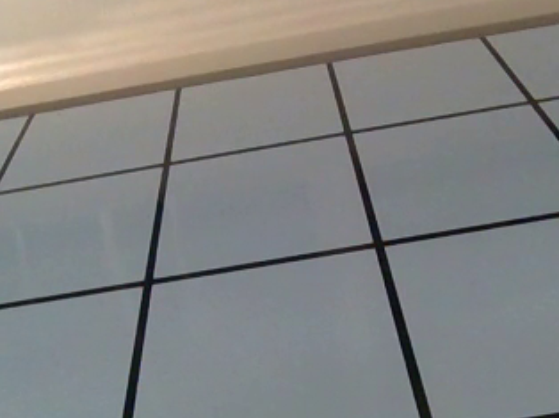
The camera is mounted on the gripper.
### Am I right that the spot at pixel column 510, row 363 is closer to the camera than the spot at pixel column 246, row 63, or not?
yes

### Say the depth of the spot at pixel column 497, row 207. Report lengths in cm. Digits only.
30.7

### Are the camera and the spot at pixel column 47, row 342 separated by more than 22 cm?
yes

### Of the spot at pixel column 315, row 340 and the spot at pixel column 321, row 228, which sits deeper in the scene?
spot at pixel column 321, row 228

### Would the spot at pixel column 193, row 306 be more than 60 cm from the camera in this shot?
no

